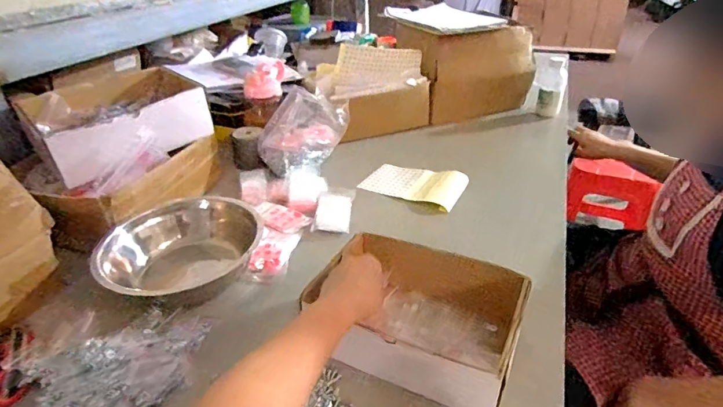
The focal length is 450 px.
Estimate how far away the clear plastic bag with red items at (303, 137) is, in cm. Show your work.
Edges: (326, 98), (275, 174)
Physical size ≈ 20.5 cm
Apparent size = √((326 − 275)² + (174 − 98)²) = 92 px
Distance = focal length × physical size / apparent size = 450 × 20.5 / 92 = 100.3 cm
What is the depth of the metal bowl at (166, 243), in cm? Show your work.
Edges: (98, 283), (260, 216)
Physical size ≈ 28.5 cm
Apparent size = √((260 − 98)² + (283 − 216)²) = 175 px
Distance = focal length × physical size / apparent size = 450 × 28.5 / 175 = 73.3 cm
